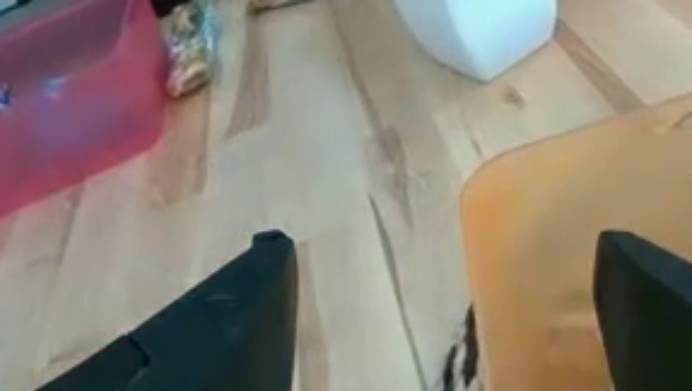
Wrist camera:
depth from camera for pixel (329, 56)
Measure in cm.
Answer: approximately 51 centimetres
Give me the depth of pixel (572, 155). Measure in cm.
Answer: approximately 23 centimetres
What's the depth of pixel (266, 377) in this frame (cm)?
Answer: approximately 9 centimetres
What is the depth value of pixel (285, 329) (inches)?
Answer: approximately 4 inches
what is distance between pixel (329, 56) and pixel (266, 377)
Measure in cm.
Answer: approximately 44 centimetres
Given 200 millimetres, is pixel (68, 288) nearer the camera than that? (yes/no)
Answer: no
